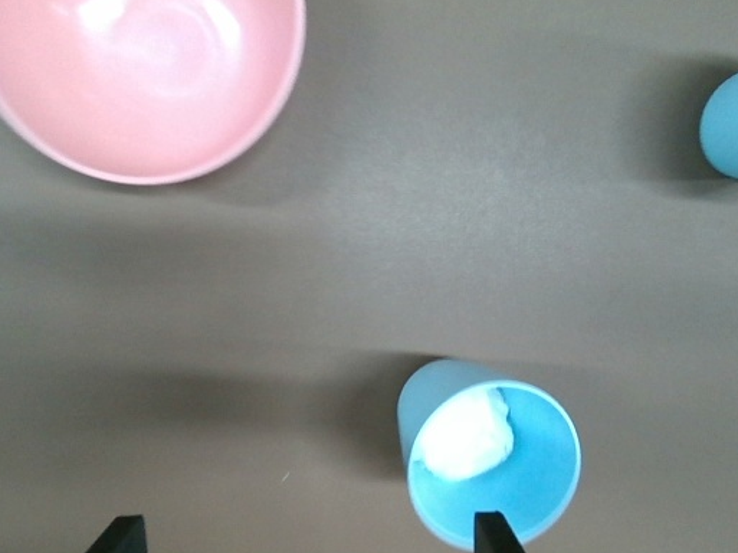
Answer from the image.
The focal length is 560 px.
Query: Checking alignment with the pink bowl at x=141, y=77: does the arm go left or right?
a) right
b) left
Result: b) left
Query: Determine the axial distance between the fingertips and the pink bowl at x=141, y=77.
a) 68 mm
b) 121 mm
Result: b) 121 mm
